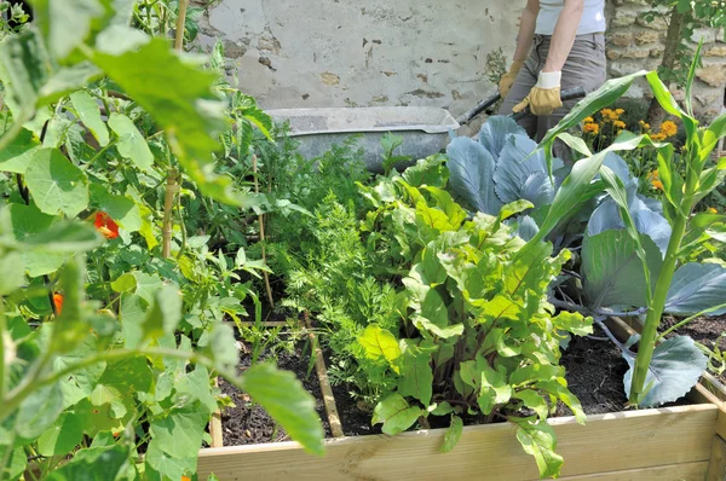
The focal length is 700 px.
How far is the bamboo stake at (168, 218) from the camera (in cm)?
122.8
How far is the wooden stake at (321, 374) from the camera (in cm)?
162.8
